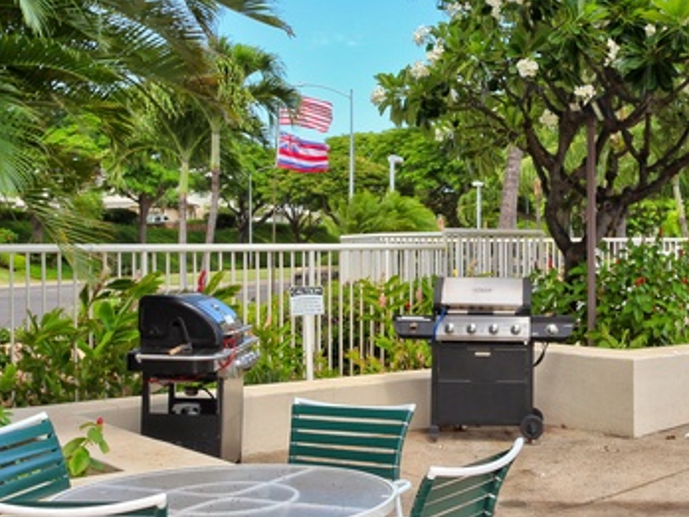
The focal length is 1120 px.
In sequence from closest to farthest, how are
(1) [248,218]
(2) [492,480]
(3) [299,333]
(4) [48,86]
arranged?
(2) [492,480]
(4) [48,86]
(3) [299,333]
(1) [248,218]

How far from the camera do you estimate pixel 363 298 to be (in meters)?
9.96

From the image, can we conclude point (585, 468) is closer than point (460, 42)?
Yes

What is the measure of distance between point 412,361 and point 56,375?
3.34 m

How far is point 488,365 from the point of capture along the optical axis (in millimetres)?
8846

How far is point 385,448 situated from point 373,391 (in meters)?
4.65

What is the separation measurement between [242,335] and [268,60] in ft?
98.6

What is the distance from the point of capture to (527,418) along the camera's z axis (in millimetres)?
8872

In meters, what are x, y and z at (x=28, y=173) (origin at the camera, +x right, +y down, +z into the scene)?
(-1.52, -0.41, 5.71)

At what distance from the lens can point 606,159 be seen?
470 inches

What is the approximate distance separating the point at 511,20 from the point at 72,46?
14.7ft

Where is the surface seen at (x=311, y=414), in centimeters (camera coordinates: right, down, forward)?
(-13, 65, 472)

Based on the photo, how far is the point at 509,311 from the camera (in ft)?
29.1

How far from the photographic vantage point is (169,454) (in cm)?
597

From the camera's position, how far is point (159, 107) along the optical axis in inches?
342

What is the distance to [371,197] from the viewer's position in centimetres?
3235

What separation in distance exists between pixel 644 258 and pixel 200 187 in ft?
150

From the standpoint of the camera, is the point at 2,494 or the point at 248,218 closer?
the point at 2,494

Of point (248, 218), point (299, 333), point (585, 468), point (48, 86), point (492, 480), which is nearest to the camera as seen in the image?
point (492, 480)

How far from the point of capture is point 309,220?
56.2 meters

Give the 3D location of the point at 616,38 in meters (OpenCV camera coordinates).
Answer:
(2.32, -1.87, 9.36)

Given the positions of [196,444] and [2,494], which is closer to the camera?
[2,494]

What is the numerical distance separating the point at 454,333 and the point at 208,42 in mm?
2888
